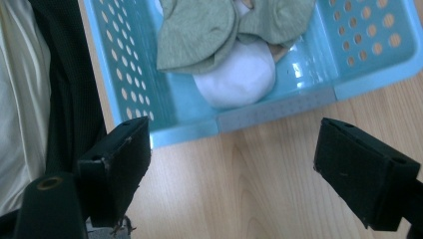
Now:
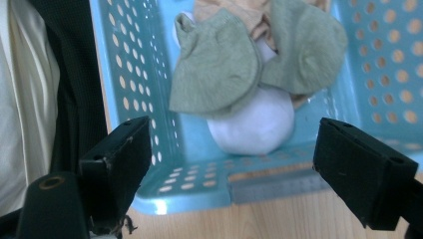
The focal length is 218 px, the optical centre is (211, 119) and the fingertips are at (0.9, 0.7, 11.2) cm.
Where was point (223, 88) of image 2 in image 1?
[205, 41]
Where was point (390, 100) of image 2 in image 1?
[359, 38]
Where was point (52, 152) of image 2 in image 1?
[48, 130]
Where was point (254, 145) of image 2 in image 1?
[240, 96]
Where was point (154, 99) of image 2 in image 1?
[142, 62]
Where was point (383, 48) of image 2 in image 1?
out of view
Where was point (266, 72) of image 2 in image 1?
[244, 22]
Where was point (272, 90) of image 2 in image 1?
[252, 44]
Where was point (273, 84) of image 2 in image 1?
[251, 32]
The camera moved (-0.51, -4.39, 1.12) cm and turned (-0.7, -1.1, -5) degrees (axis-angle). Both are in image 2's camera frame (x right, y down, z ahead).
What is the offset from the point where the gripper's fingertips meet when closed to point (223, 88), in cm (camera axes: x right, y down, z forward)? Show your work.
In image 1: (205, 41)
Lens distortion: small
With the camera's turn undone = (205, 41) rotated by (0.7, 1.1, 5) degrees = (216, 38)
Parallax in y = 38 - 88 = -50 px
Pixels from centre = 38 - 119 = -81 px
Depth = (focal length * move down - pixels from centre * move ahead) / parallax = (218 * (-4.39) - (-81) * 1.12) / (-50) = (-957.02 - (-90.72)) / (-50) = -866.3 / (-50) = 17.3 cm
Right of the camera = (x - centre x) * depth / focal length = (223 - 211) * 17.3 / 218 = 1.0 cm
Down from the camera = (y - centre y) * depth / focal length = (88 - 119) * 17.3 / 218 = -2.5 cm
From the fingertips = (right, down, depth) - fingertips = (1.0, -2.5, 17.3) - (0.9, 0.7, 11.2) = (0.1, -3.2, 6.1) cm
Between the fingers? no
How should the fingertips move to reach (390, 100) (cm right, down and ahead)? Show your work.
In image 1: (359, 38)
Lens distortion: small
With the camera's turn undone = (359, 38) rotated by (0.7, 1.1, 5) degrees = (373, 47)
Parallax in y = 47 - 100 = -53 px
Pixels from centre = 47 - 119 = -72 px
Depth = (focal length * move down - pixels from centre * move ahead) / parallax = (218 * (-4.39) - (-72) * 1.12) / (-53) = (-957.02 - (-80.64)) / (-53) = -876.38 / (-53) = 16.5 cm
Right of the camera: about 13.8 cm
Down from the camera: about -1.5 cm
From the fingertips = (right, down, depth) - fingertips = (13.8, -1.5, 16.5) - (0.9, 0.7, 11.2) = (12.9, -2.2, 5.3) cm
Between the fingers? no
